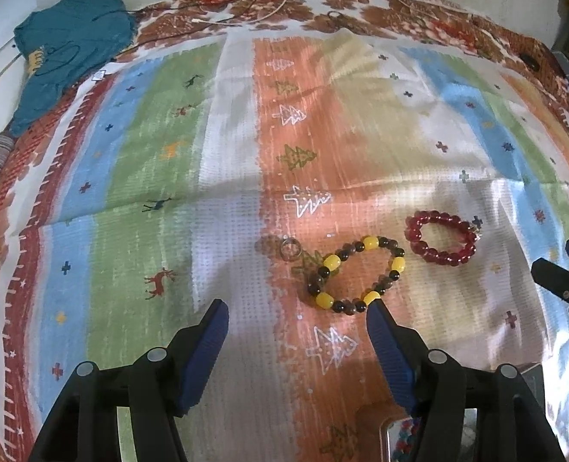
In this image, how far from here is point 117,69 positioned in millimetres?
418

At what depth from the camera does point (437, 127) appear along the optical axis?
0.983 ft

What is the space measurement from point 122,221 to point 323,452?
0.277 metres

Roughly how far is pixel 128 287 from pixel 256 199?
0.474 feet

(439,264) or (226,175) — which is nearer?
(439,264)

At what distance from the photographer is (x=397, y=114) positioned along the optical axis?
309mm

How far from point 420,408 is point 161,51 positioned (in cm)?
65.9

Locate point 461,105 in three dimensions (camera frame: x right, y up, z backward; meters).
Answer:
(0.297, 0.218, -0.338)

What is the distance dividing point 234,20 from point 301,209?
563 mm

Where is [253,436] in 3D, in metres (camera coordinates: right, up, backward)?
(-0.025, -0.148, -0.148)

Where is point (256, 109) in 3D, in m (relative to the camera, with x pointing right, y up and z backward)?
(-0.036, 0.154, -0.311)

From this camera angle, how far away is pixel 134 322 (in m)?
0.192

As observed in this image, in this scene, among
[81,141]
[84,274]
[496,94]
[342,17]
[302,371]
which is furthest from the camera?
[342,17]

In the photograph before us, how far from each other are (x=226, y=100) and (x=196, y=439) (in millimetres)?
375

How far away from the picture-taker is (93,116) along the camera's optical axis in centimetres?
34.0

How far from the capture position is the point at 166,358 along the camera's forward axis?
7.2 centimetres

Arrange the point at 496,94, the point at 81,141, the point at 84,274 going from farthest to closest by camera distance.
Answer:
the point at 496,94, the point at 81,141, the point at 84,274

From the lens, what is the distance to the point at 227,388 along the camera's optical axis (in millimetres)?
167

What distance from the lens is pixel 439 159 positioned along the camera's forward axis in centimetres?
27.0

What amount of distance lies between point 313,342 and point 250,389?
0.196ft

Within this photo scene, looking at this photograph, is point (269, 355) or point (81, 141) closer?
point (269, 355)

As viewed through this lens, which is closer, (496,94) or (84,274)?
(84,274)

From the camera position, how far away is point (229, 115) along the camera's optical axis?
30.7 centimetres
